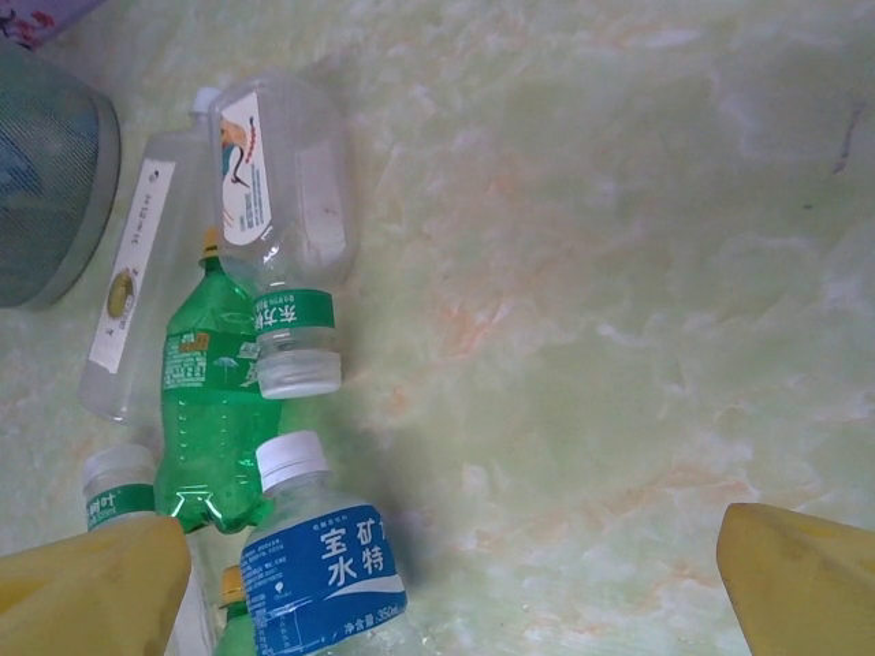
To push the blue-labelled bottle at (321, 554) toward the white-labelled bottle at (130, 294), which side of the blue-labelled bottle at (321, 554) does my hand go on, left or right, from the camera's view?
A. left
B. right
B. right
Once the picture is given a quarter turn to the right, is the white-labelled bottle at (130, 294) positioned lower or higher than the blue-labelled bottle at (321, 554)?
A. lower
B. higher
B. higher
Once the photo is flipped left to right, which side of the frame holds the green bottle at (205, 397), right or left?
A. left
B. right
B. right
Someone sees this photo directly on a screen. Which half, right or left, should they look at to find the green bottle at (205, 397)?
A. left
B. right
A. left
